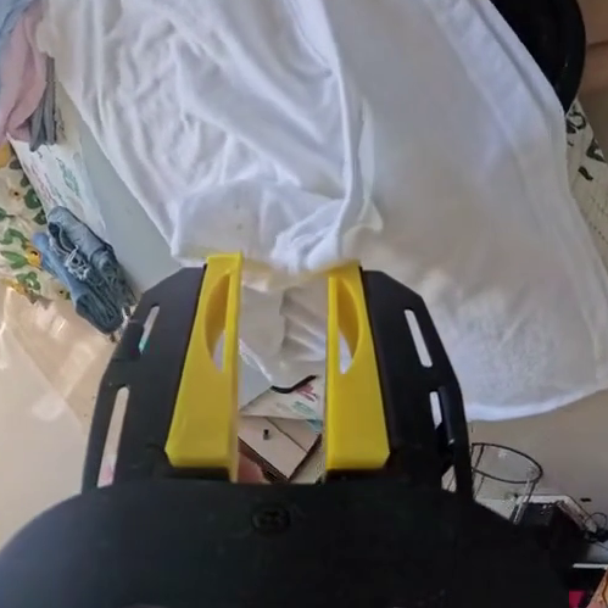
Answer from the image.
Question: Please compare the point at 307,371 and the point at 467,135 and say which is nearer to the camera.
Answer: point at 467,135

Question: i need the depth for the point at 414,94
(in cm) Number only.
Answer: 13.3

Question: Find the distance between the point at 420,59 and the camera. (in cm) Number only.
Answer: 12.7

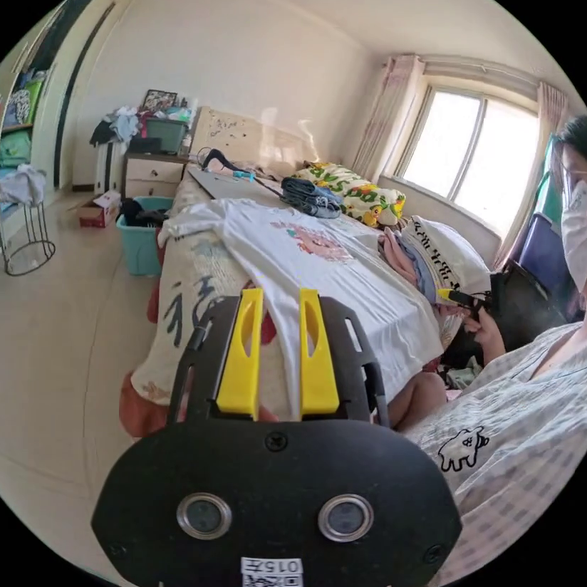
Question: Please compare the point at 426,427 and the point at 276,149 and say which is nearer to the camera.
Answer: point at 426,427

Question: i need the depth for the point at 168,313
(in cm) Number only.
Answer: 23.3

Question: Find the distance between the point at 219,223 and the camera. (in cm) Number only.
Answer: 41.6

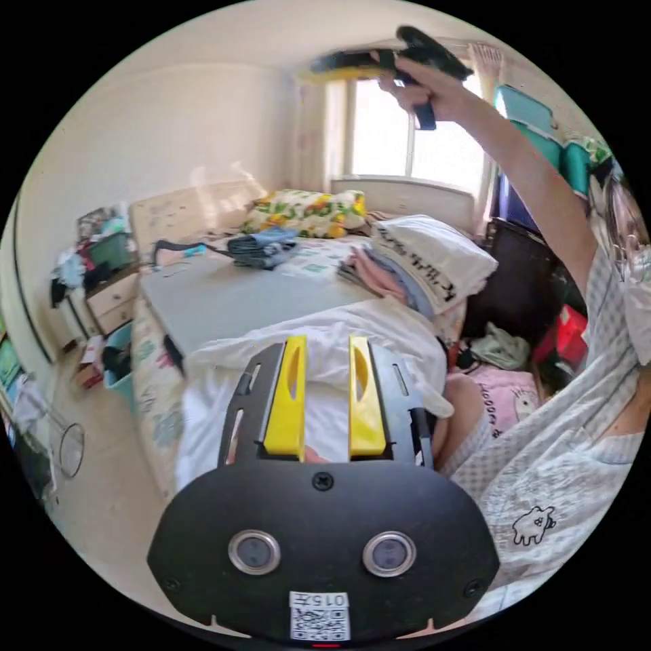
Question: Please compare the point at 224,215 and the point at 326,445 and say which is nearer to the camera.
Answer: point at 326,445

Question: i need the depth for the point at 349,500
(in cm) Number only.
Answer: 4.0

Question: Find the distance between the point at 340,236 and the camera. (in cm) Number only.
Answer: 134.8

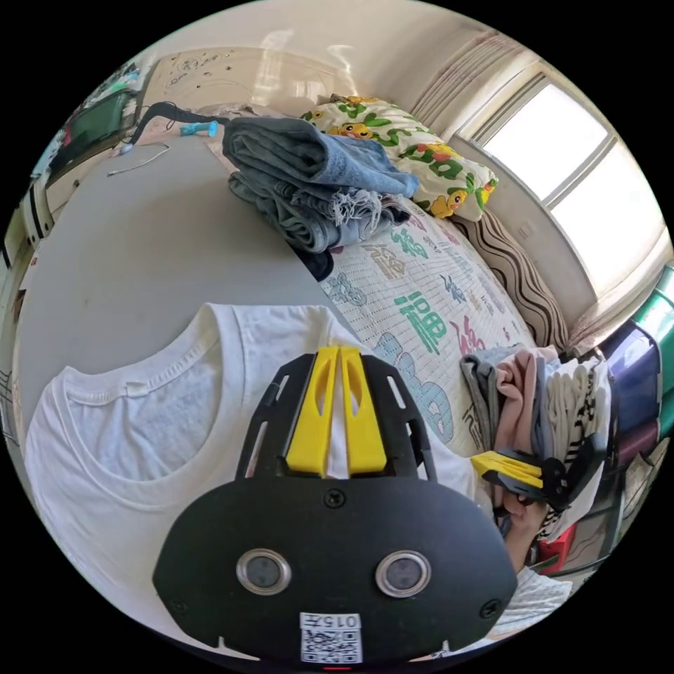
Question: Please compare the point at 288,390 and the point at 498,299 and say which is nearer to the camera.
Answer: point at 288,390

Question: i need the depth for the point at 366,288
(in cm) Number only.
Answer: 27.6

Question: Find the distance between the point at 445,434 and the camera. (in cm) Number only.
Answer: 22.1

